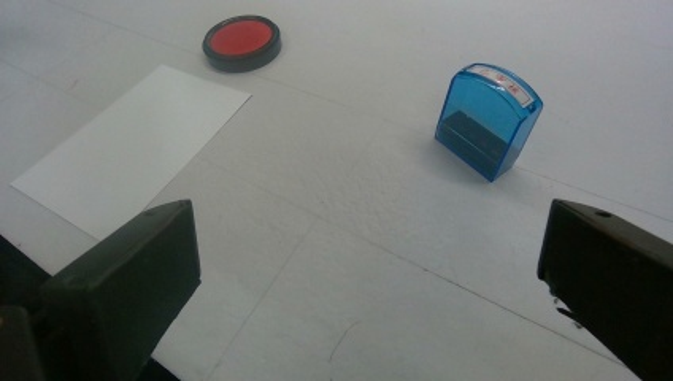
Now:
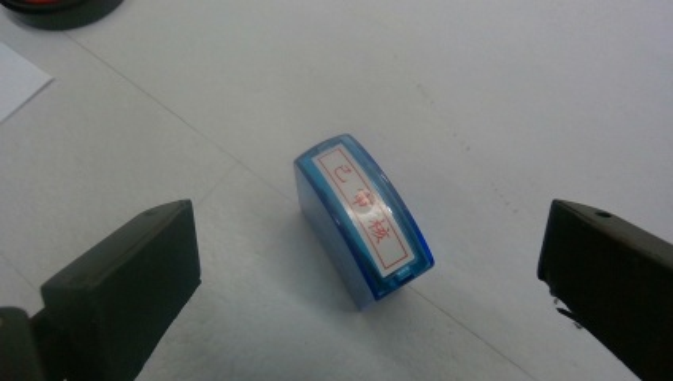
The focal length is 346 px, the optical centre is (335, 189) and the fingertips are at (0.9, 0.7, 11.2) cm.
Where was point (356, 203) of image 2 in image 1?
[498, 80]
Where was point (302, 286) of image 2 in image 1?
[450, 175]
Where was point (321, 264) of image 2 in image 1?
[457, 162]
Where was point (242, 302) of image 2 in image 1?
[415, 187]
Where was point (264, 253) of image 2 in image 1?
[419, 161]
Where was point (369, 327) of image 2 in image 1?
[500, 190]
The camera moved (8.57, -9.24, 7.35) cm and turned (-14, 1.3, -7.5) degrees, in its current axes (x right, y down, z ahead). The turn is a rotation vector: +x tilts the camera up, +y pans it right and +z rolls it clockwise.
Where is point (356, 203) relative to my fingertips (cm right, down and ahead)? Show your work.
In image 1: (498, 80)
Lens distortion: small
Without the rotation = (498, 80) rotated by (14, -1.3, 7.5) degrees = (525, 5)
Shift in y = 5 - 203 = -198 px
Pixels from centre = 5 - 189 = -184 px
Depth = (focal length * move down - pixels from centre * move ahead) / shift = (346 * (-9.24) - (-184) * 7.35) / (-198) = (-3197.04 - (-1352.4)) / (-198) = -1844.64 / (-198) = 9.3 cm
Right of the camera = (x - centre x) * depth / focal length = (356 - 335) * 9.3 / 346 = 0.6 cm
Down from the camera = (y - centre y) * depth / focal length = (203 - 189) * 9.3 / 346 = 0.4 cm
From the fingertips = (right, down, depth) - fingertips = (0.6, 0.4, 9.3) - (0.9, 0.7, 11.2) = (-0.3, -0.3, -1.9) cm
Would closing now pinch that exact spot? yes
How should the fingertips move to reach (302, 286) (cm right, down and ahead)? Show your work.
In image 1: (450, 175)
Lens distortion: small
Without the rotation = (450, 175) rotated by (14, -1.3, 7.5) degrees = (452, 104)
Shift in y = 104 - 286 = -182 px
Pixels from centre = 104 - 189 = -85 px
Depth = (focal length * move down - pixels from centre * move ahead) / shift = (346 * (-9.24) - (-85) * 7.35) / (-182) = (-3197.04 - (-624.75)) / (-182) = -2572.29 / (-182) = 14.1 cm
Right of the camera = (x - centre x) * depth / focal length = (302 - 335) * 14.1 / 346 = -1.3 cm
Down from the camera = (y - centre y) * depth / focal length = (286 - 189) * 14.1 / 346 = 4.0 cm
From the fingertips = (right, down, depth) - fingertips = (-1.3, 4.0, 14.1) - (0.9, 0.7, 11.2) = (-2.2, 3.3, 2.9) cm
Would closing now pinch that exact spot? no
